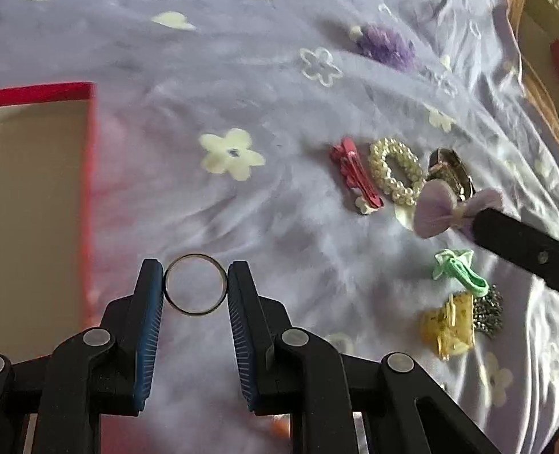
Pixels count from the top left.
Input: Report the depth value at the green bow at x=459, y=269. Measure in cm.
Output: 22.6 cm.
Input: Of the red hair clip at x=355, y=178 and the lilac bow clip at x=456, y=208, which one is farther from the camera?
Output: The red hair clip.
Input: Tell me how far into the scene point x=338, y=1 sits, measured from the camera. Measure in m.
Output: 0.406 m.
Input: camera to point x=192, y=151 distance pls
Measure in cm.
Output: 22.1 cm.
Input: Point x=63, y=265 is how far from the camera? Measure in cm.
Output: 15.7 cm.
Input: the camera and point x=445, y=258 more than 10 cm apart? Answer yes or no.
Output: Yes.
